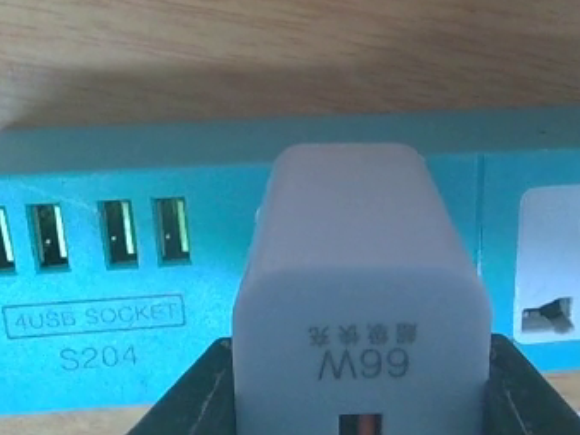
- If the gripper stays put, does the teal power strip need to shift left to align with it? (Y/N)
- N.
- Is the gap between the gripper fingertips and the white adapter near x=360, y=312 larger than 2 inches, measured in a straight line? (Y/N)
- N.
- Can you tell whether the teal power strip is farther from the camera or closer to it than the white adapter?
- Farther.
